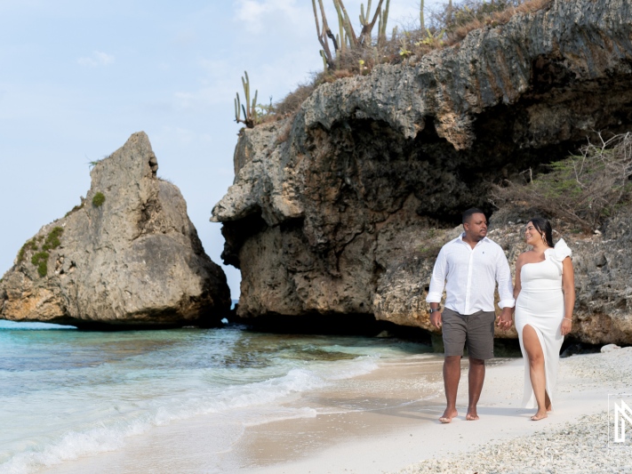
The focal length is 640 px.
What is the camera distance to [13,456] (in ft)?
16.6

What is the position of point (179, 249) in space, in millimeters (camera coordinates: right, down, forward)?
(-4542, 413, 21196)

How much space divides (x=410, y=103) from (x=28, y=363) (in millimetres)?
9051

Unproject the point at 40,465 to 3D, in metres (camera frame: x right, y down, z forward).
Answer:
(-2.12, 1.75, 4.92)

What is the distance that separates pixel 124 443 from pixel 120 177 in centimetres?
1673

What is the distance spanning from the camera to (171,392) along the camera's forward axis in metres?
8.17

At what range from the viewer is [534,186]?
36.9 feet

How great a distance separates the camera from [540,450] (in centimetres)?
382

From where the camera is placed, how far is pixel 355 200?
17.1m

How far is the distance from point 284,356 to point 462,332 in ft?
24.9

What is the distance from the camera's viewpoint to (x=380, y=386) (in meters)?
8.04

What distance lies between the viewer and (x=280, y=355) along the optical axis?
1273 cm

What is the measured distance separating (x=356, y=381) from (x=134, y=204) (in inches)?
556

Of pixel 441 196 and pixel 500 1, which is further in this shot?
pixel 441 196

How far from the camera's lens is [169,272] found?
67.2 feet

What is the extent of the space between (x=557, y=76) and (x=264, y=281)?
11.8m

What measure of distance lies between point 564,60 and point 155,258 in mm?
13876

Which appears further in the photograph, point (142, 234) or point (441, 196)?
point (142, 234)

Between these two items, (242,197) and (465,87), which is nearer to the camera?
(465,87)

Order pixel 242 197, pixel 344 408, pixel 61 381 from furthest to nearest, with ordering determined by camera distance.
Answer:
pixel 242 197 → pixel 61 381 → pixel 344 408

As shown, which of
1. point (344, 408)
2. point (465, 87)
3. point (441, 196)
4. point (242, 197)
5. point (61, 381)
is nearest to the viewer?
point (344, 408)

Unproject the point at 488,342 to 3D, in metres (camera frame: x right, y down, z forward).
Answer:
(1.44, 0.89, 5.32)

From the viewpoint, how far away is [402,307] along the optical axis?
12.4 metres
